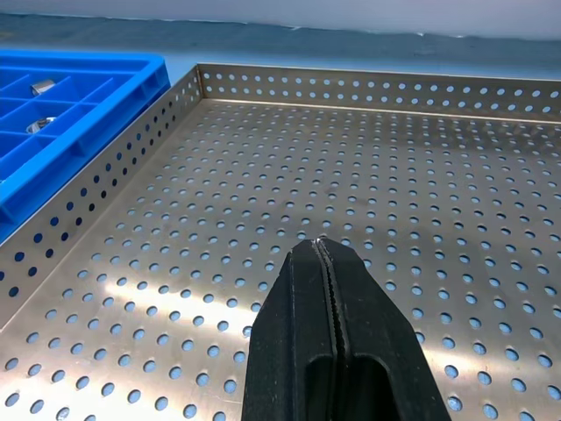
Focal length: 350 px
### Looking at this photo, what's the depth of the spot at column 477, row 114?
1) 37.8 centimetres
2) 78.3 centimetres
1)

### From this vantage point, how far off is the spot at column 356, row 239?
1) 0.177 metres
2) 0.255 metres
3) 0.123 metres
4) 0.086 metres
2)

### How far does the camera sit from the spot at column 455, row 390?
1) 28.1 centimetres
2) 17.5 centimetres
2)

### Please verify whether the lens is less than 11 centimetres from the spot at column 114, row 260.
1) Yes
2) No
2)

